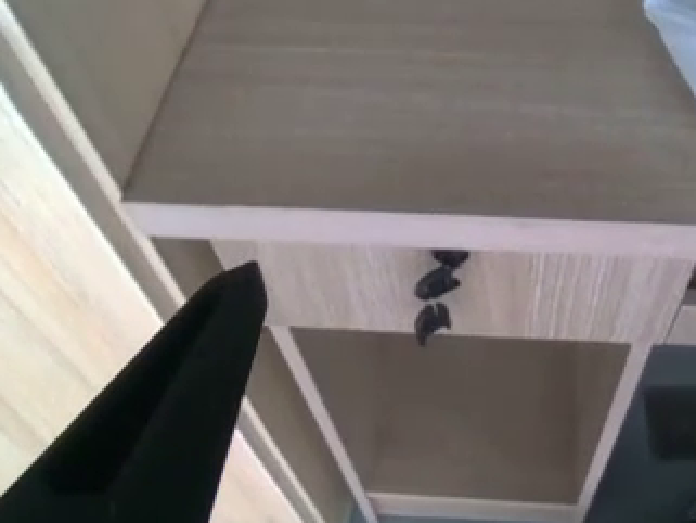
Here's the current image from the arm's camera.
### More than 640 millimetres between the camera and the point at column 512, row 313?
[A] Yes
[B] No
[B]

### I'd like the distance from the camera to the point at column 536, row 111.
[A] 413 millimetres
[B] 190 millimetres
[A]

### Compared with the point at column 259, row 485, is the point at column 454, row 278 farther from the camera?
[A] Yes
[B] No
[B]

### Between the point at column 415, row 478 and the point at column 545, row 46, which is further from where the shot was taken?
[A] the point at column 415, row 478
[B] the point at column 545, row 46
[A]

